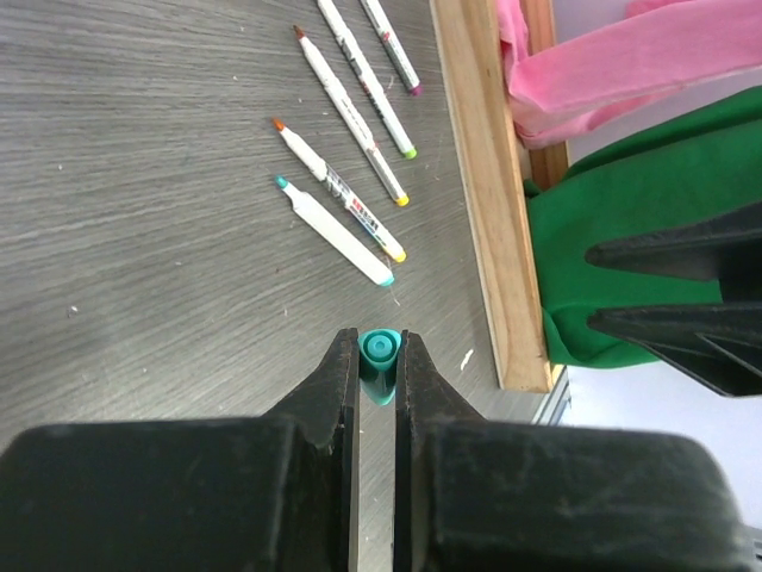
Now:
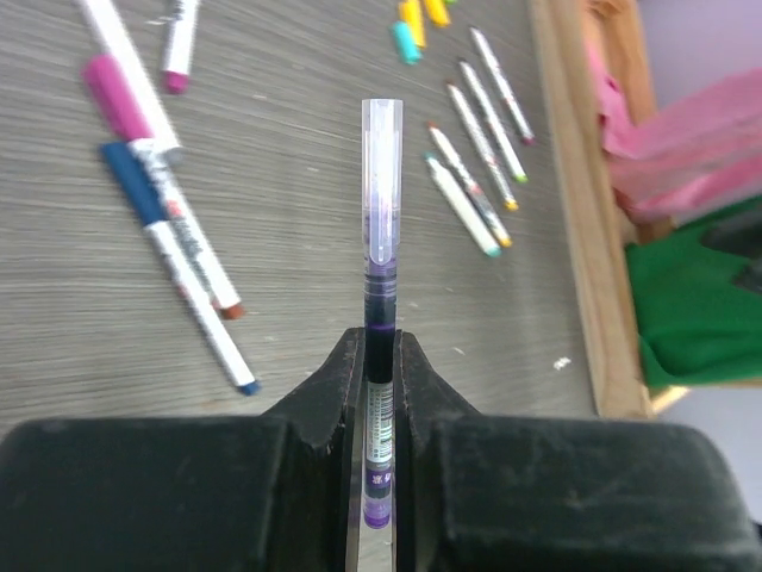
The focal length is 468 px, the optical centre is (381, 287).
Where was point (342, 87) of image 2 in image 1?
[102, 110]
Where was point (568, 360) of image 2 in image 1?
[472, 351]
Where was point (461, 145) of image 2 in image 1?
[329, 134]
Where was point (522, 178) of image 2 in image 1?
[411, 152]
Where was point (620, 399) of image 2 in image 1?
[523, 376]
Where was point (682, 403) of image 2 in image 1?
hidden
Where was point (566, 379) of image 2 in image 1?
[472, 372]
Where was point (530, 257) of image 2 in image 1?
[428, 253]
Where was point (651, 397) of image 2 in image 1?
[552, 367]
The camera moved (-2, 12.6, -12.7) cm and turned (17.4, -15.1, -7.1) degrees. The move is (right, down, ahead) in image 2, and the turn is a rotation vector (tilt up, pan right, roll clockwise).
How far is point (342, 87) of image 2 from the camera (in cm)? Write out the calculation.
In image 1: (102, 110)
Lens distortion: small
Without the rotation = (102, 110) rotated by (-17.4, 15.1, 7.1) degrees = (273, 249)
Disparity in y = 249 - 87 = 162 px
Pixels from centre = 249 - 287 = -38 px
Depth = (focal length · move down - pixels from centre · move ahead) / disparity = (468 · 12.6 - (-38) · (-12.7)) / 162 = (5896.8 - 482.6) / 162 = 5414.2 / 162 = 33.4 cm
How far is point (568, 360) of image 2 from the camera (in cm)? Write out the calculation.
In image 1: (472, 351)
Lens distortion: small
Without the rotation = (472, 351) rotated by (-17.4, 15.1, 7.1) degrees = (608, 545)
Disparity in y = 545 - 360 = 185 px
Pixels from centre = 545 - 287 = 258 px
Depth = (focal length · move down - pixels from centre · move ahead) / disparity = (468 · 12.6 - 258 · (-12.7)) / 185 = (5896.8 - (-3276.6)) / 185 = 9173.4 / 185 = 49.6 cm
